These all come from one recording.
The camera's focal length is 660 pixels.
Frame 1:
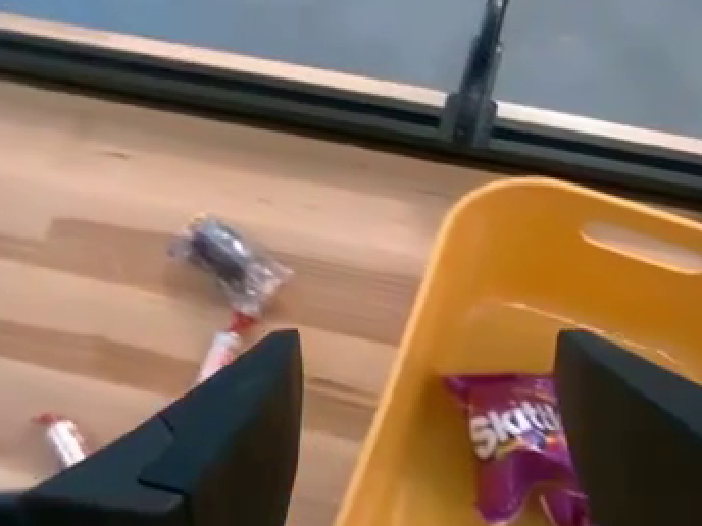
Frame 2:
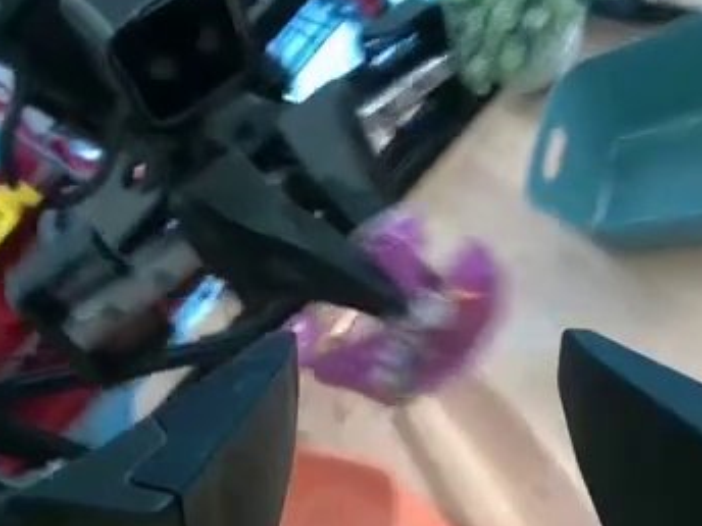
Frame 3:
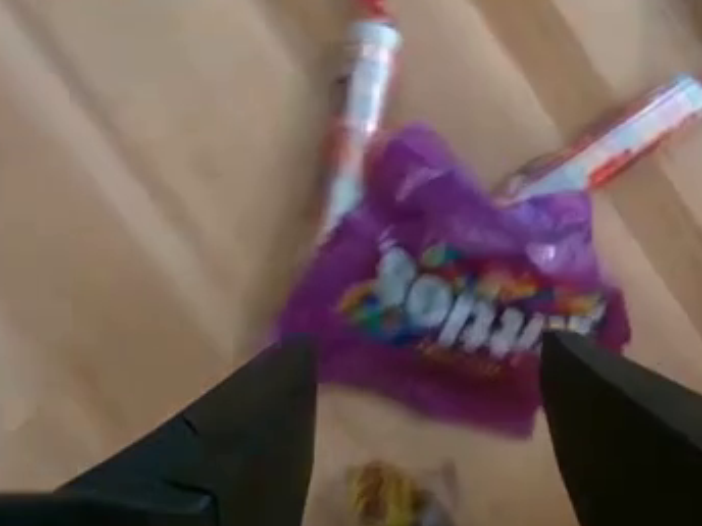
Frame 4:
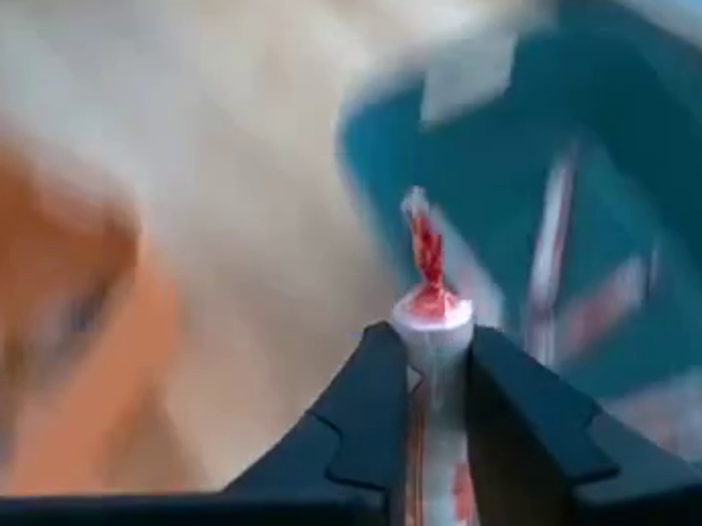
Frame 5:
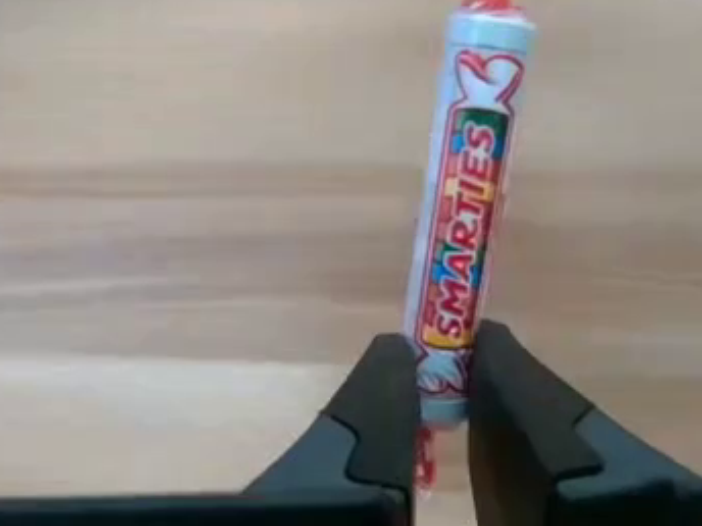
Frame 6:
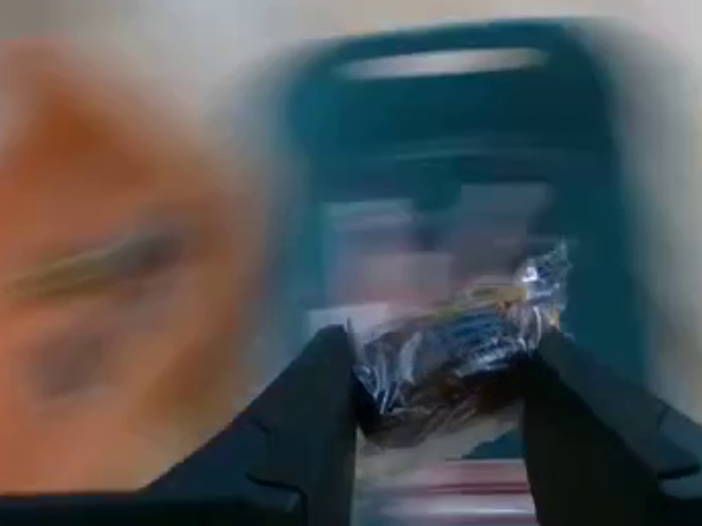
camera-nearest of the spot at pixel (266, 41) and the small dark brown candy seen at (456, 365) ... small dark brown candy seen at (456, 365)
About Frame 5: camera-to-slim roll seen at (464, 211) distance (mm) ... 93
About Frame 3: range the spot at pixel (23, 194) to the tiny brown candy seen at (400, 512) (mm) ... 116
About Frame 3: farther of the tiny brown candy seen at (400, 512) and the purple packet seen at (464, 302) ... tiny brown candy
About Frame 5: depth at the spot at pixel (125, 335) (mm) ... 175
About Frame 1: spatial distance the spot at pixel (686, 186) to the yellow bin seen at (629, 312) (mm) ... 81
